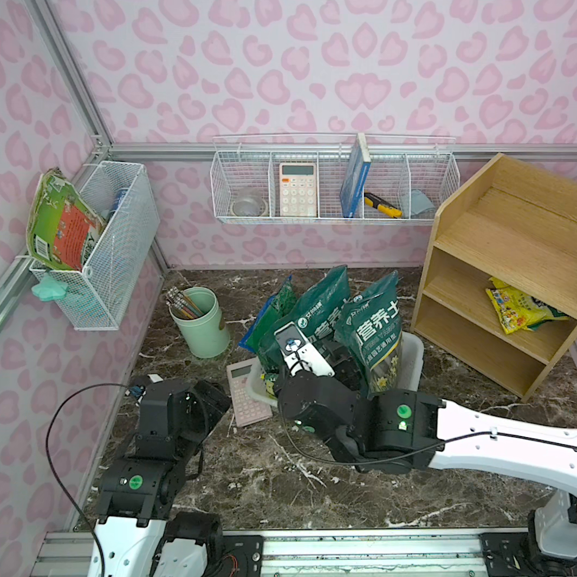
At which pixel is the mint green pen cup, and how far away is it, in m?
(206, 335), 0.980 m
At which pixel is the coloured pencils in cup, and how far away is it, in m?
(183, 307), 0.933 m
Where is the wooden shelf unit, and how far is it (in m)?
(520, 259), 0.795 m
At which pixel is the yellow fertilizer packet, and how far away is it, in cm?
(517, 310), 86.4 cm
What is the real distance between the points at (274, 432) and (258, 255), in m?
0.561
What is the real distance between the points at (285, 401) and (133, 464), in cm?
21.6
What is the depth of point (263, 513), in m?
0.803
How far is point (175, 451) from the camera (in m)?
0.531
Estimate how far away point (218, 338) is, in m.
0.991
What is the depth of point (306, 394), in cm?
43.4
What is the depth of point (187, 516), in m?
0.679
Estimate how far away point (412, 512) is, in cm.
80.1
